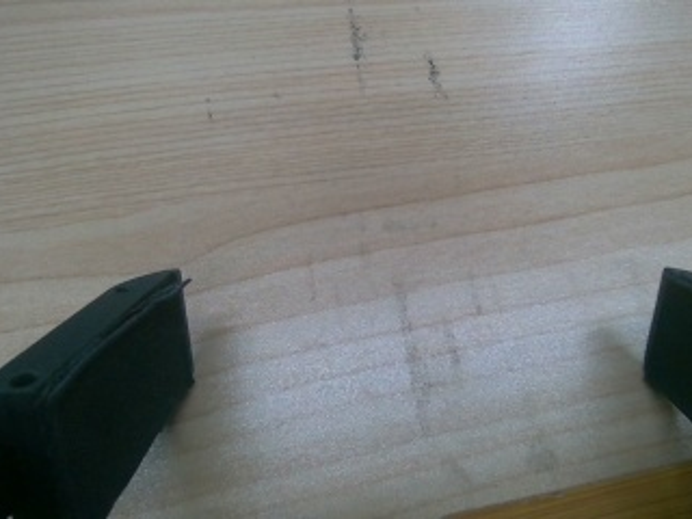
the spot at pixel <271, 461> distance to camera: 96 mm
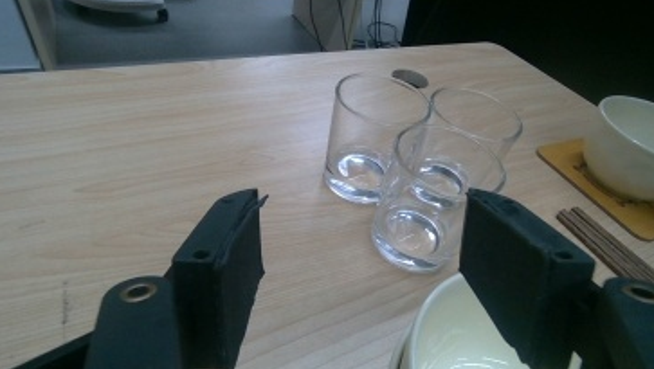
the spot at pixel <81, 218> distance to camera: 269 mm
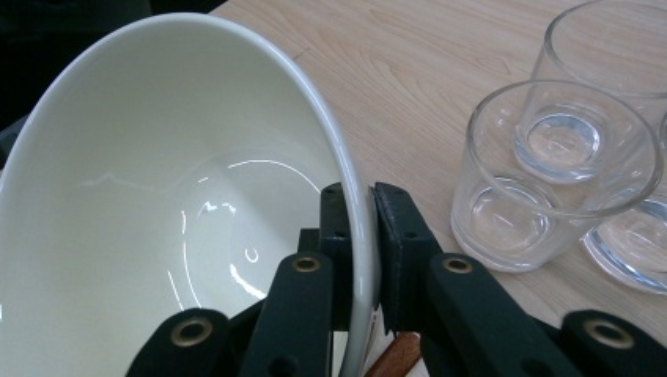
the spot at pixel <221, 55> distance to camera: 120 mm
